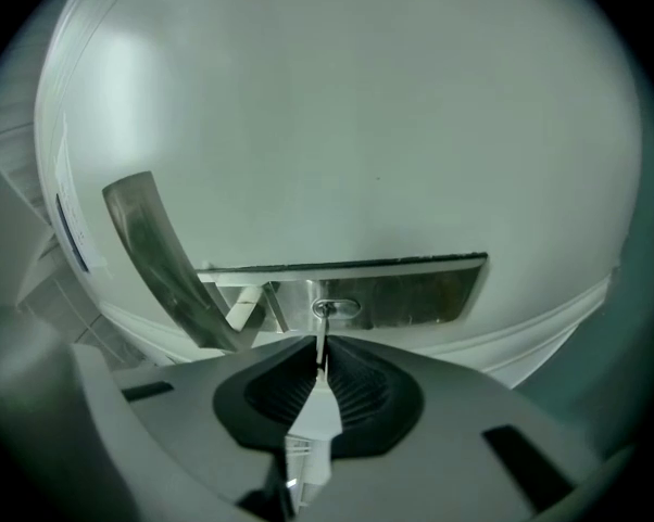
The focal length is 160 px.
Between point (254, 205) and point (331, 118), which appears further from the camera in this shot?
point (254, 205)

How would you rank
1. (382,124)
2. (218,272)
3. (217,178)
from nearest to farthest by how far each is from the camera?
1. (382,124)
2. (217,178)
3. (218,272)

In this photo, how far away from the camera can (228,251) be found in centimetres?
11.7

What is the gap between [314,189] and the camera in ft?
0.292

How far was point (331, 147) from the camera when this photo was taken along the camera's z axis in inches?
3.00

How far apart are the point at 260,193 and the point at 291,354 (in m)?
0.095

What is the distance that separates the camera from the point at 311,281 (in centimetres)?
12.4

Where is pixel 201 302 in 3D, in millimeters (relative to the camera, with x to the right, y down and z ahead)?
(-75, 25, 83)

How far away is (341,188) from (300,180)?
0.079ft

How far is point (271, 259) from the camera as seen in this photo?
0.117 meters

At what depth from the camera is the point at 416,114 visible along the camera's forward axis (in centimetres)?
6.2

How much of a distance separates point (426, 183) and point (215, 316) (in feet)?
0.469

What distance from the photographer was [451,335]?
144 millimetres

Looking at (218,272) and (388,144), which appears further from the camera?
(218,272)

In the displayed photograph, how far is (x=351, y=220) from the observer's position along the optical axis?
0.318 ft

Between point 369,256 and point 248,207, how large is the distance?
8.7 cm

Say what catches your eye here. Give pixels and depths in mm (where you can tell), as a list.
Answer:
- lock plate [409, 296]
- thin silver key [319, 340]
- keyhole [335, 307]: 135 mm

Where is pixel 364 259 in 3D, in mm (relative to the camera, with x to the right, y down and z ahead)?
(25, -1, 110)
